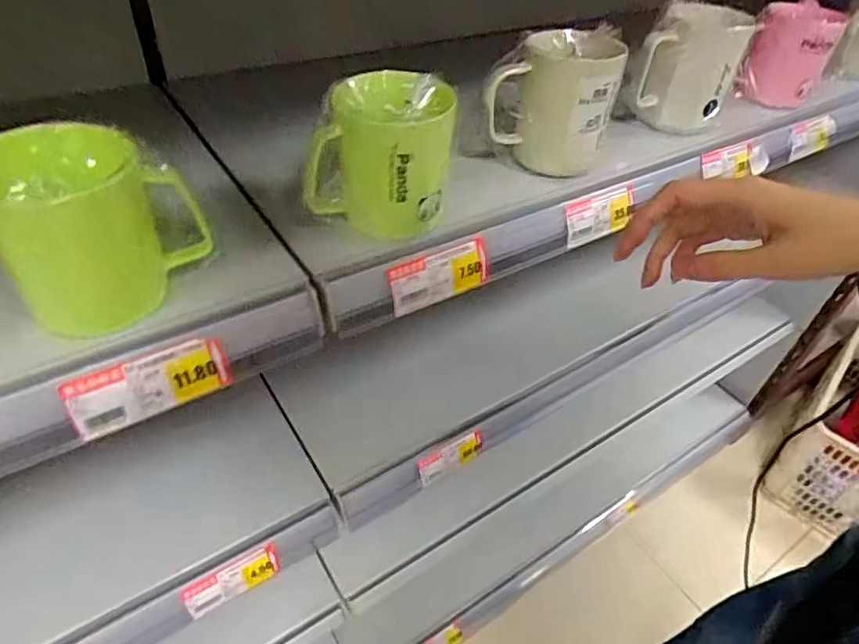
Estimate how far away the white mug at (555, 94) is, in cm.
50.4
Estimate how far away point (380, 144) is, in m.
0.373
